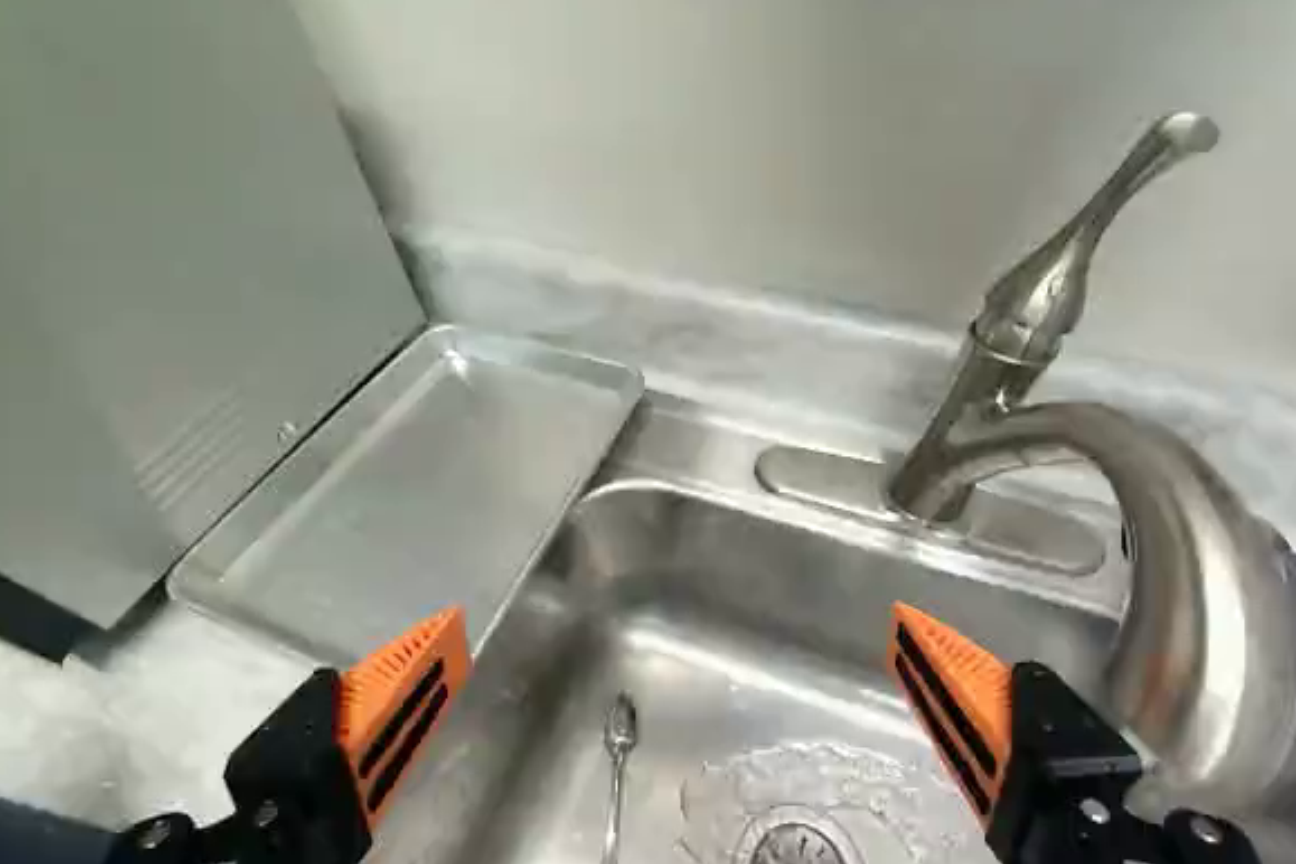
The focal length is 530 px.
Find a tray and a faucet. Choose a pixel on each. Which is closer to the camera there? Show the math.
Tray: at (417, 506), depth ≈ 41.5 cm
Faucet: at (1198, 681), depth ≈ 15.3 cm
Compare the depths: 15.3 < 41.5
Closer: faucet
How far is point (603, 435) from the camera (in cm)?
45.1
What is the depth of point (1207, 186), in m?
0.29
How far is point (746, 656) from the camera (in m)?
0.52
